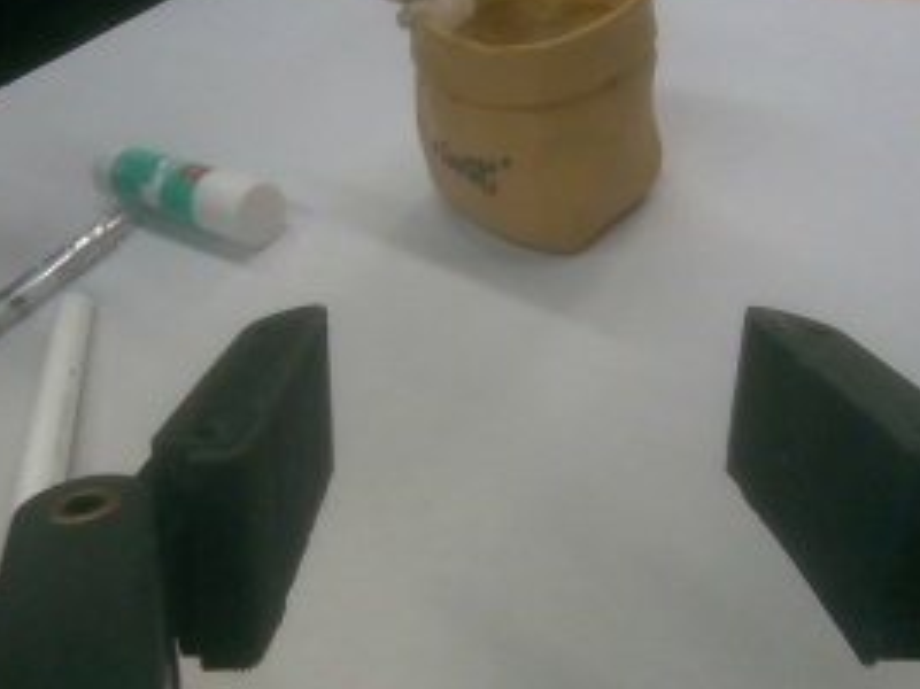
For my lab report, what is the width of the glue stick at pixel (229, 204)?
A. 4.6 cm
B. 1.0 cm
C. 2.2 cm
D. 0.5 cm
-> C
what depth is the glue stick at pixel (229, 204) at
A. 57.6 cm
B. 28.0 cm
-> B
